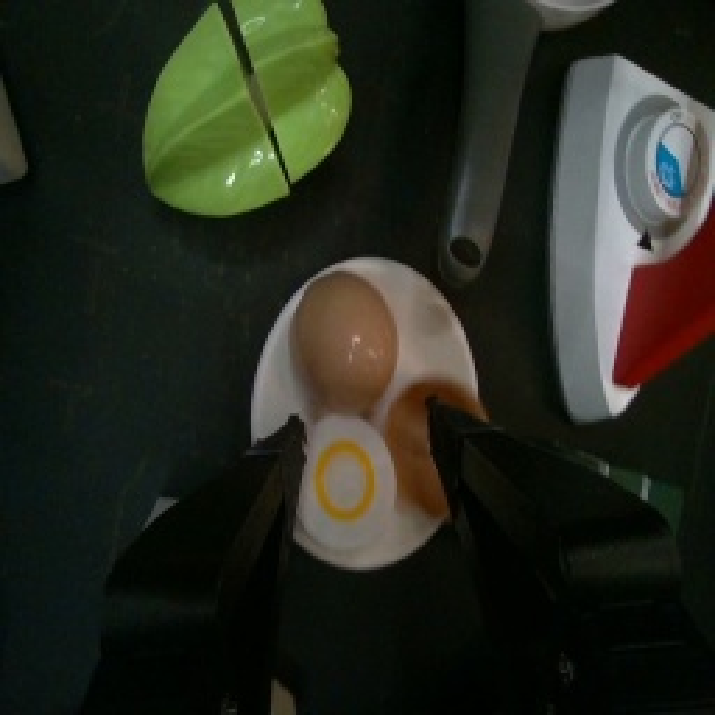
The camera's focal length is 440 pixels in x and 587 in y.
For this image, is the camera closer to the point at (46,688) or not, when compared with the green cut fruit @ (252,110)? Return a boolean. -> false
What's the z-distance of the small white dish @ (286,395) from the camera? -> 7 inches
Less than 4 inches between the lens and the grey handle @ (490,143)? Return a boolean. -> false
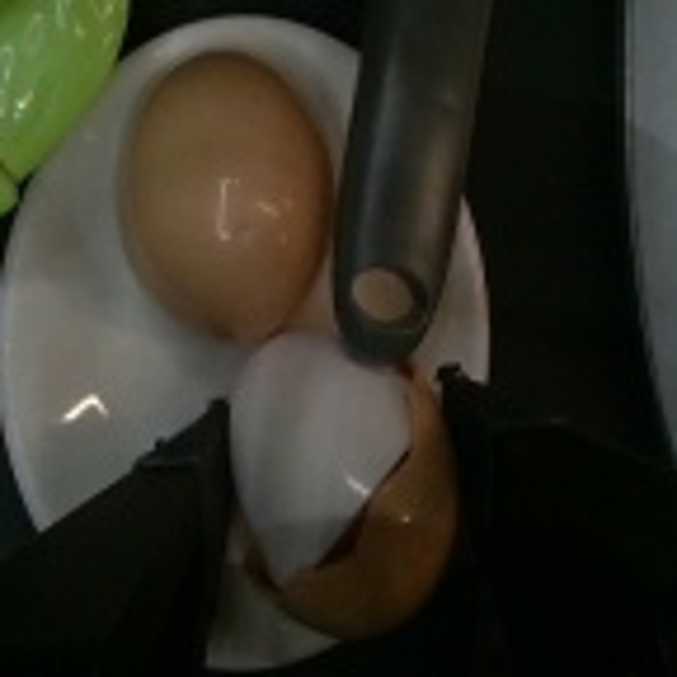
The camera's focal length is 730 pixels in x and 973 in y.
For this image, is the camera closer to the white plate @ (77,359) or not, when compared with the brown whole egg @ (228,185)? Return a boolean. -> false
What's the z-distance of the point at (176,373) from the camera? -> 6 inches
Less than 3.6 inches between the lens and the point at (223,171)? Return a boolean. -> false
